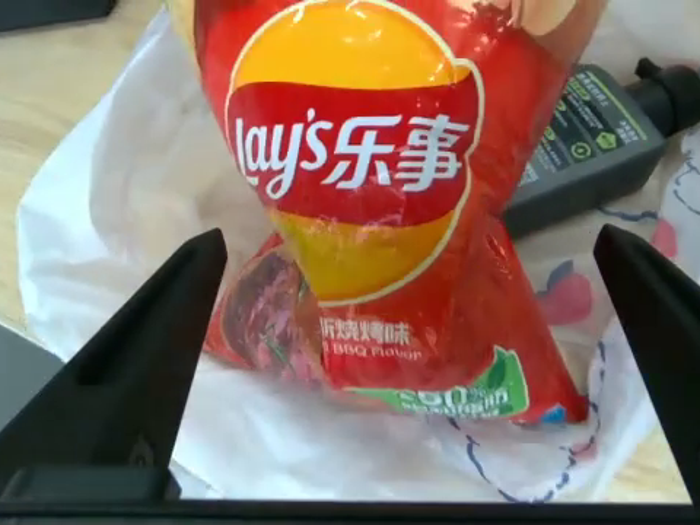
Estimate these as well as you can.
**What's the z-distance of point 67,83 from the camera in meters?**
0.416m

**What's the distance to point 129,220 from the camera position in meters?**
0.177m

**Less than 0.46m between the lens and the dark bottle?**
yes

**Can the camera see the shopping bag right now?**
yes

